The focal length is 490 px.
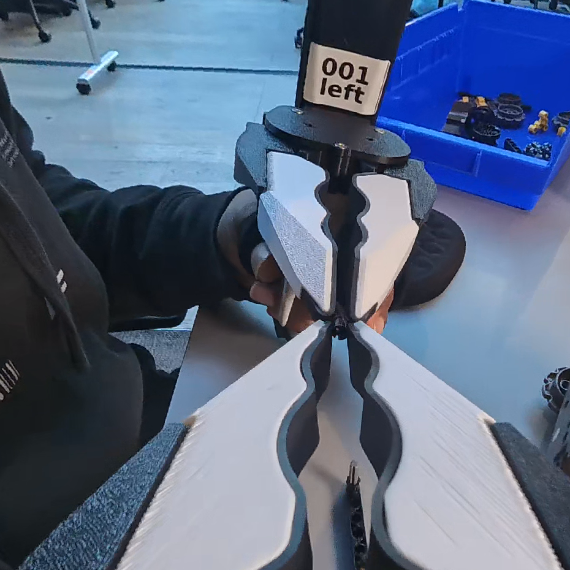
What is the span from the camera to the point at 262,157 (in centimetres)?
22.3

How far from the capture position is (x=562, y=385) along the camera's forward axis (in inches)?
10.55

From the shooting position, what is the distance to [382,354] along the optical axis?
0.115 m

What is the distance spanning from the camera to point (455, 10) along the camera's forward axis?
652 mm

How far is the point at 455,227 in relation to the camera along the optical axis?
0.413 metres

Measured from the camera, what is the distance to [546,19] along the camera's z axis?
2.028ft

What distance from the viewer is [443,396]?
0.097m

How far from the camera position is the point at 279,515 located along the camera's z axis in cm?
7.2
